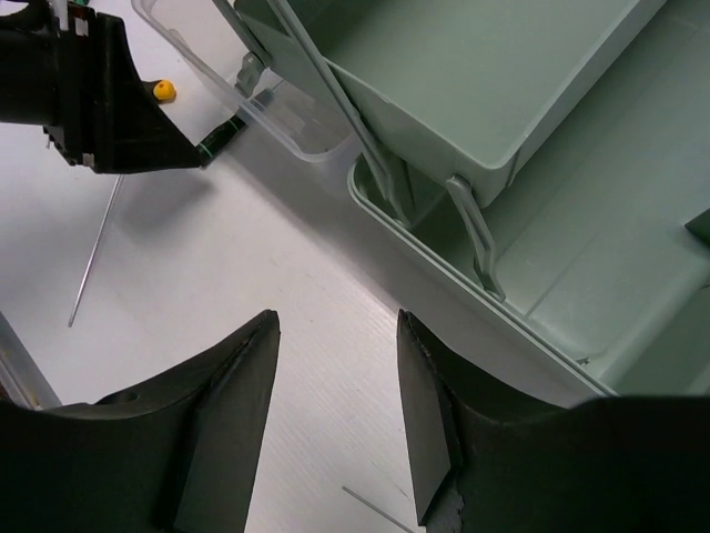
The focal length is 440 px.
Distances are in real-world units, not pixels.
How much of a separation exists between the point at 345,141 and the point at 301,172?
0.424ft

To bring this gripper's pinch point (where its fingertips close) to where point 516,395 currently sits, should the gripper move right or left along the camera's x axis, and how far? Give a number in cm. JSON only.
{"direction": "right", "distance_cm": 3.6}

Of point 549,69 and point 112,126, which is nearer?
point 549,69

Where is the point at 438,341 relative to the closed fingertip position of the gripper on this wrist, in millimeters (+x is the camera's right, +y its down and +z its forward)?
(28, 2, -34)

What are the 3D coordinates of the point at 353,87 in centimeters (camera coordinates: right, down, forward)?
(-0.1, -8.7, 20.3)

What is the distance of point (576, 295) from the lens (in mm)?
313

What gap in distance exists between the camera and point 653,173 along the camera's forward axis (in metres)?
0.328

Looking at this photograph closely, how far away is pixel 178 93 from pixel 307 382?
32.6 cm

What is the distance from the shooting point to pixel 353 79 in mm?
196

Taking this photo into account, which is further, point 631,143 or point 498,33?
point 631,143

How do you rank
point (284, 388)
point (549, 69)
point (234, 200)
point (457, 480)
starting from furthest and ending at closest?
1. point (234, 200)
2. point (284, 388)
3. point (549, 69)
4. point (457, 480)

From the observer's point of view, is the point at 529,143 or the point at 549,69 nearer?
the point at 529,143

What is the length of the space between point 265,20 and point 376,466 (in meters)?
0.284

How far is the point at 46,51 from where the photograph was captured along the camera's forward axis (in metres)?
0.271

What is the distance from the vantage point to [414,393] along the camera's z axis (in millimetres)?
108

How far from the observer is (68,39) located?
0.860 feet

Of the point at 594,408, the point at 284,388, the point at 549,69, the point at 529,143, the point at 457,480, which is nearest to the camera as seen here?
the point at 594,408

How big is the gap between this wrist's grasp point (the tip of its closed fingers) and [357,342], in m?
0.188

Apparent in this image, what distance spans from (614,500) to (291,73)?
24.6cm

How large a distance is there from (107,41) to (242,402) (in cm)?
27.6

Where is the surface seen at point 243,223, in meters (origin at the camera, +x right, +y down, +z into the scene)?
(-0.099, -0.044, 0.384)

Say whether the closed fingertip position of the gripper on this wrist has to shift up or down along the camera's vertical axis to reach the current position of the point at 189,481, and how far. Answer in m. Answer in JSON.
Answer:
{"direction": "down", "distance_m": 0.018}

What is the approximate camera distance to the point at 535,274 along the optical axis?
1.060 feet

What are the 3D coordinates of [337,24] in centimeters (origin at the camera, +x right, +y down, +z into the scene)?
(-1.0, -14.5, 25.3)

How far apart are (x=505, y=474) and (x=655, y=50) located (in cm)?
43.5

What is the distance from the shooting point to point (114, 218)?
0.414m

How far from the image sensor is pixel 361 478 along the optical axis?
30.5 centimetres
